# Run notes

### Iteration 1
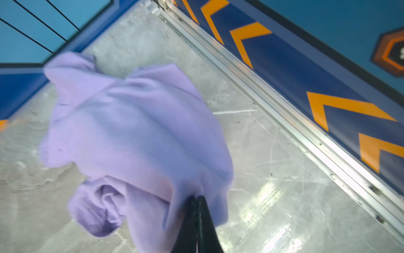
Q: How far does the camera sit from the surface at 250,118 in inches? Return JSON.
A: {"estimate_in": 8.8}
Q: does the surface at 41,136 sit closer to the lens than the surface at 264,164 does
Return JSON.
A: {"estimate": false}
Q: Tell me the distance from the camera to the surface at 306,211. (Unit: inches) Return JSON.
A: {"estimate_in": 7.3}
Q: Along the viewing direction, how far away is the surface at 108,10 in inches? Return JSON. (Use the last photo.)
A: {"estimate_in": 12.8}

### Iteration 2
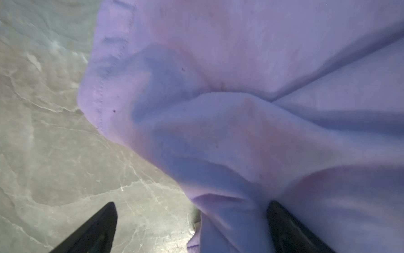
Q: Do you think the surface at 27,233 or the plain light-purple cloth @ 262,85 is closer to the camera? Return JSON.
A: {"estimate": "plain light-purple cloth @ 262,85"}
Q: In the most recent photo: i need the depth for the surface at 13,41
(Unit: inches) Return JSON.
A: {"estimate_in": 5.9}
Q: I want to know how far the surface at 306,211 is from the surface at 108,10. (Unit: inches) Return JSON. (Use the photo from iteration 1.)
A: {"estimate_in": 20.0}
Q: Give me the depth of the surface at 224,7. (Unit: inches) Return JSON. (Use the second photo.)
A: {"estimate_in": 4.3}
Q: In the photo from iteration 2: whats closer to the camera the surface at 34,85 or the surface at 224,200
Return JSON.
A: {"estimate": "surface at 224,200"}
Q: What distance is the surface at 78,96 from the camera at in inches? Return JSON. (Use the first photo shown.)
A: {"estimate_in": 9.6}
